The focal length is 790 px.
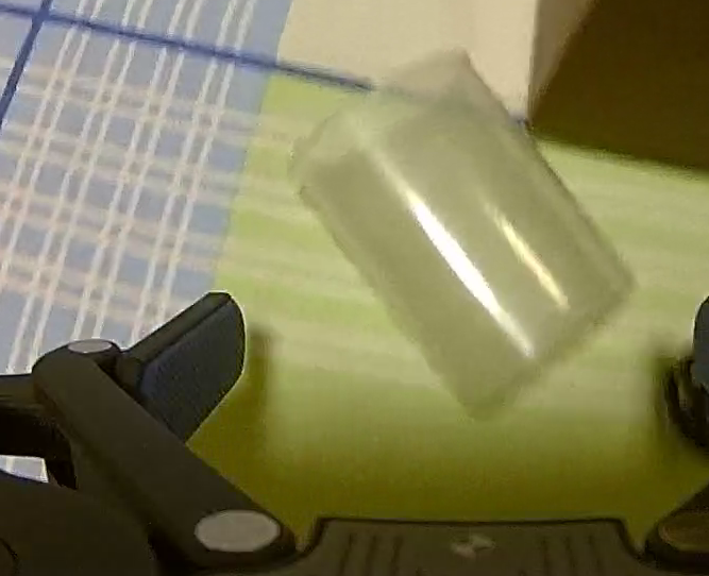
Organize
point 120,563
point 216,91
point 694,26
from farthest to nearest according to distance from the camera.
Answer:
point 216,91 > point 694,26 > point 120,563

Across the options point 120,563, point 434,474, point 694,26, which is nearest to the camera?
point 120,563

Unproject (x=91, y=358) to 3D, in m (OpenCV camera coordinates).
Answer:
(-0.036, 0.011, 0.106)

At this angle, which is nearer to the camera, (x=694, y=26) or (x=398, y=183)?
(x=694, y=26)

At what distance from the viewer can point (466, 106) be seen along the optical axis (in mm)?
209

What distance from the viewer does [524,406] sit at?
0.627 ft

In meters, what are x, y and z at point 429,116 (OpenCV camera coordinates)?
(0.020, -0.046, 0.208)

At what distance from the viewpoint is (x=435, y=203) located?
0.662ft

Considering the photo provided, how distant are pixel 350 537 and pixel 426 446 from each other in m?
0.12

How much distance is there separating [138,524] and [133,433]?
0.01 metres

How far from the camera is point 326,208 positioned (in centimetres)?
20.1

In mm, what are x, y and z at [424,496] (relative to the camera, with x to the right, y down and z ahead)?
(15, 50, 185)

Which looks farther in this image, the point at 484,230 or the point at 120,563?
the point at 484,230

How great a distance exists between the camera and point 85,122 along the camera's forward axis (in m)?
0.20

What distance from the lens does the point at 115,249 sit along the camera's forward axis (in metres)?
0.20

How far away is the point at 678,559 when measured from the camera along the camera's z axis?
61 mm

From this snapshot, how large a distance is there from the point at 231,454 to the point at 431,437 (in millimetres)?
47

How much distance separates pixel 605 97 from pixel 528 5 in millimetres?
54

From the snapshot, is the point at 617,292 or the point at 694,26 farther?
the point at 617,292

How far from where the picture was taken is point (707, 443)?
0.18m

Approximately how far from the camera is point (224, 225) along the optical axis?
0.20 metres

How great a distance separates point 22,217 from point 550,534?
0.557 ft
